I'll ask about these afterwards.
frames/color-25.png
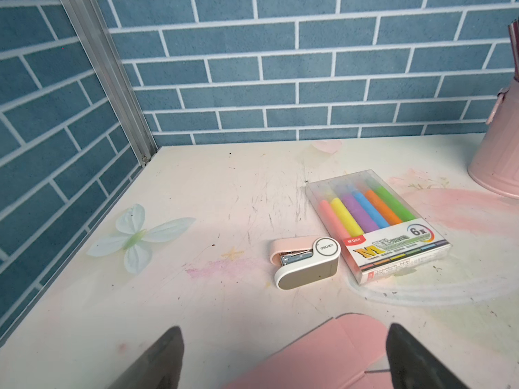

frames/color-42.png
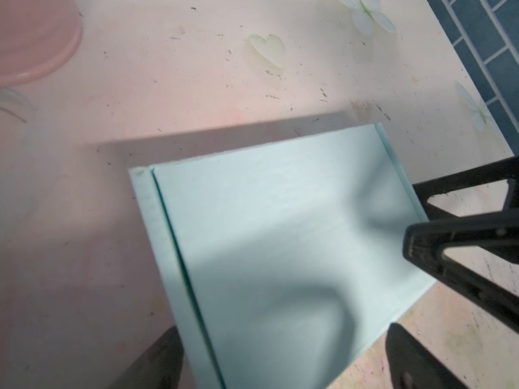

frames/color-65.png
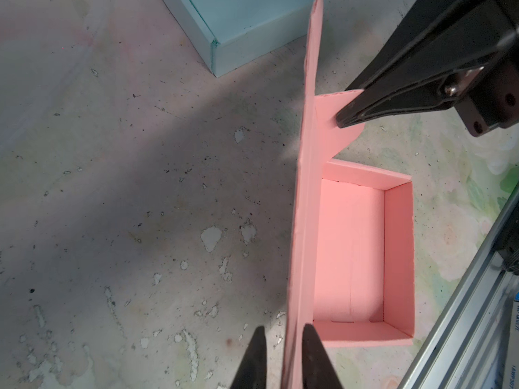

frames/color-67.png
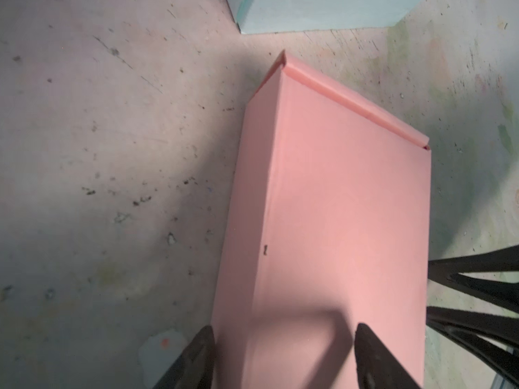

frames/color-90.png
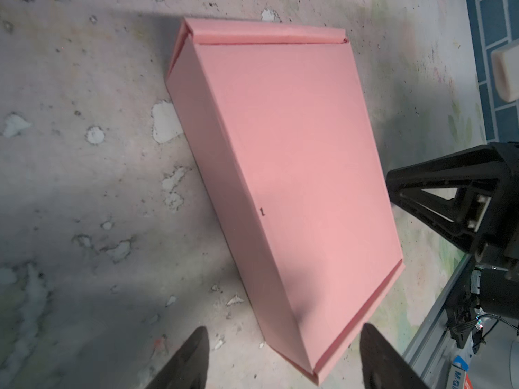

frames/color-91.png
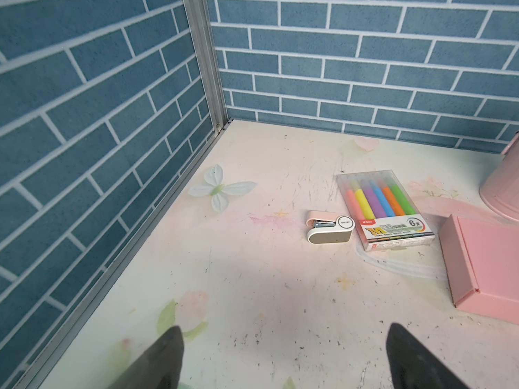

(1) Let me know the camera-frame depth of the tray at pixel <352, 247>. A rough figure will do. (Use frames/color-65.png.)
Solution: 0.26 metres
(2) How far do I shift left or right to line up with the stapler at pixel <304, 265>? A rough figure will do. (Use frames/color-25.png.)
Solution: Right by 0.02 metres
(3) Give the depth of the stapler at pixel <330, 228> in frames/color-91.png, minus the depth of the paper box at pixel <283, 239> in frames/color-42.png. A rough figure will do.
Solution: 0.22 metres
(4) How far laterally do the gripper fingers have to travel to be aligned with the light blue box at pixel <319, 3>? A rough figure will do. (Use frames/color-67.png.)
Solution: Right by 0.02 metres
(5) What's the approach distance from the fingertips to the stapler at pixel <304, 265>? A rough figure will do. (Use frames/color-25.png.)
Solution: 0.10 metres
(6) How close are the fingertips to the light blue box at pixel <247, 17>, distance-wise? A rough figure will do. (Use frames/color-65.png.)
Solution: 0.25 metres
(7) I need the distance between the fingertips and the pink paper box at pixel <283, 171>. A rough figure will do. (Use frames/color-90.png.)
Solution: 0.07 metres
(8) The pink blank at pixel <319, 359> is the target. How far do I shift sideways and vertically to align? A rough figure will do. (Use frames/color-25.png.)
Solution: Right by 0.03 metres; down by 0.09 metres
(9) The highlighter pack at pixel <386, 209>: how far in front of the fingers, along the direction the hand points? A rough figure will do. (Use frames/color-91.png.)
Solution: 0.26 metres
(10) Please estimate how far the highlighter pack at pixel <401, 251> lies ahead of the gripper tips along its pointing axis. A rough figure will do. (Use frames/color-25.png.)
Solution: 0.12 metres
